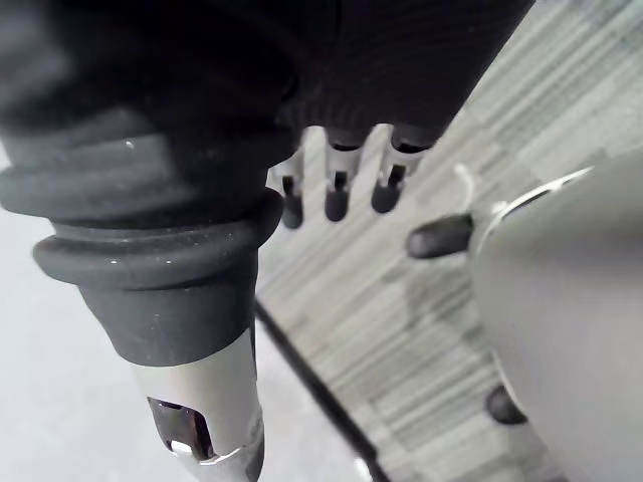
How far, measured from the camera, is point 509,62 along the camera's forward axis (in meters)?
0.517

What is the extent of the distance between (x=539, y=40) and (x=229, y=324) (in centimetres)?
69.3

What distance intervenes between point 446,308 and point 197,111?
60.5 centimetres

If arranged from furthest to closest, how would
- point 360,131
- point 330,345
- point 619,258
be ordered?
1. point 330,345
2. point 619,258
3. point 360,131

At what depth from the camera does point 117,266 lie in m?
0.051

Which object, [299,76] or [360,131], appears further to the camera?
[360,131]

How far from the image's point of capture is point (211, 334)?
0.217ft

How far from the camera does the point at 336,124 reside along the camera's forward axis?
0.097m

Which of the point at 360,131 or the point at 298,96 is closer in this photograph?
the point at 298,96

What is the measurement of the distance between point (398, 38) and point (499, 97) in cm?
59.6

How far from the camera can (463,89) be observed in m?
0.089

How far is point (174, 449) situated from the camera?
2.98 inches

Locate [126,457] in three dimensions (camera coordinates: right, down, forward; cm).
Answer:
(-20.9, 22.6, 33.7)

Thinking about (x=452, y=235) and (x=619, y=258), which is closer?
(x=619, y=258)

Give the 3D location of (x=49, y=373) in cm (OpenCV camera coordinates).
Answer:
(-29.7, 13.4, 34.0)

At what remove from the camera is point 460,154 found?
0.553m

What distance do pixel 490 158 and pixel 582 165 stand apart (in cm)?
13.4

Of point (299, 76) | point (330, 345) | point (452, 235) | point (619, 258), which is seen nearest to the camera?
point (299, 76)

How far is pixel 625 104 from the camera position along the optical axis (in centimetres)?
46.5

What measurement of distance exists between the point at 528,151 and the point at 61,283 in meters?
0.750

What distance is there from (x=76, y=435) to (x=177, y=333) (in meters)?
0.383

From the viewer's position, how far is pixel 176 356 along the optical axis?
6.4 cm

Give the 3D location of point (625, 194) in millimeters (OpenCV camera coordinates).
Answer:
(156, -30, 150)
